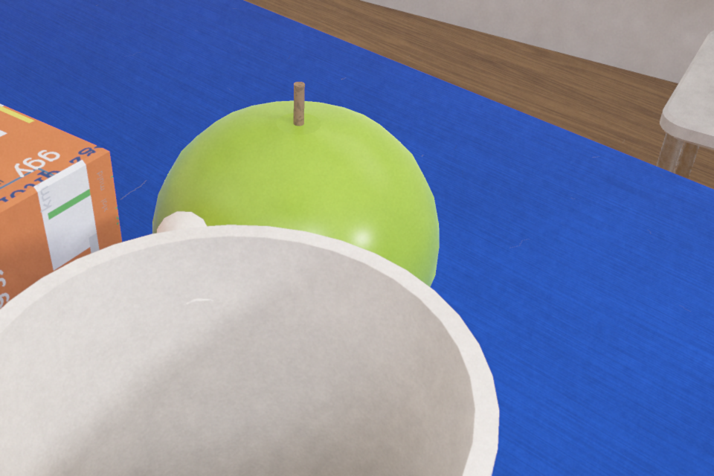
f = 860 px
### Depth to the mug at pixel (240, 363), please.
Close to 15.2 cm.

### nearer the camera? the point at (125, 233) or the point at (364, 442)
That's the point at (364, 442).

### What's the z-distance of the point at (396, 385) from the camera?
Depth: 13.9 cm.

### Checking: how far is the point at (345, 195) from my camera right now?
Depth: 19.0 cm.

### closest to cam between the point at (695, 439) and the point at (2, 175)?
That's the point at (2, 175).

